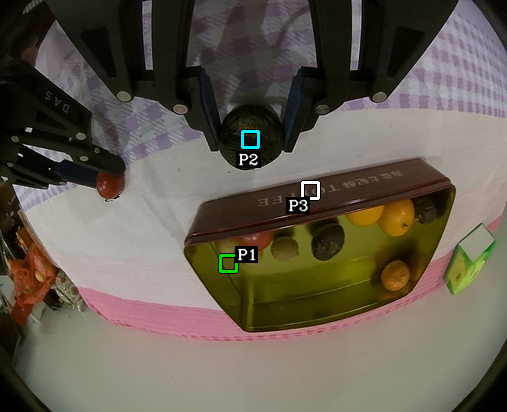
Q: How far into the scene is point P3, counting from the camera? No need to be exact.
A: 6 in
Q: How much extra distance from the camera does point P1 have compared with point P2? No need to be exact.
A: 4 in
